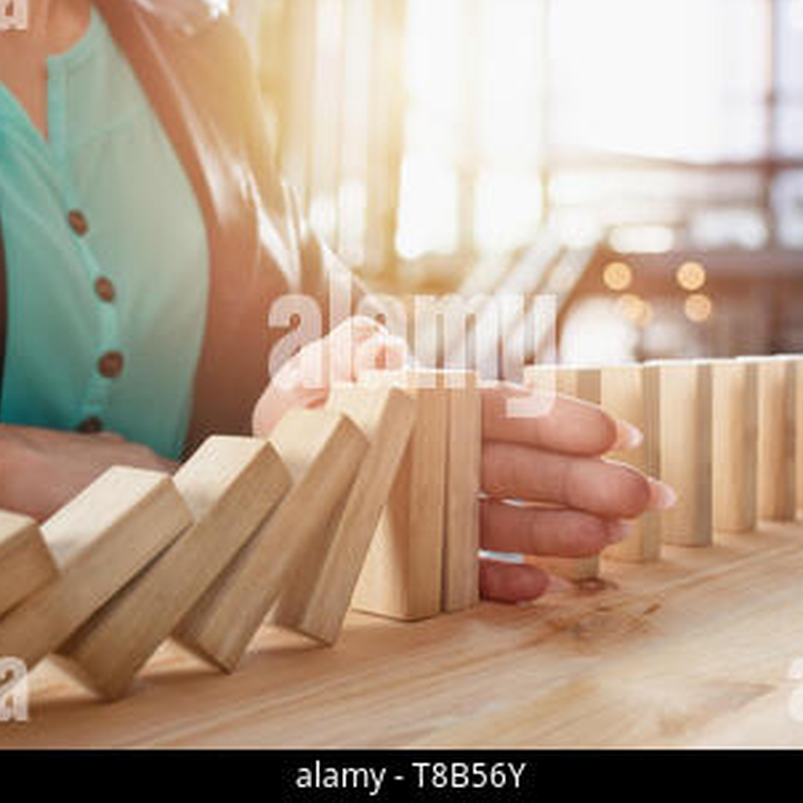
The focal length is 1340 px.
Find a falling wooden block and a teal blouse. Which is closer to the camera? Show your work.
Falling wooden block: at (73, 594), depth ≈ 37.9 cm
Teal blouse: at (94, 253), depth ≈ 74.7 cm
Depths: 37.9 < 74.7
Closer to the camera: falling wooden block
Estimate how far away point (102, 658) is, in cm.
38.4
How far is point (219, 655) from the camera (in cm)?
40.5
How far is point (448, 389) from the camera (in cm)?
47.6
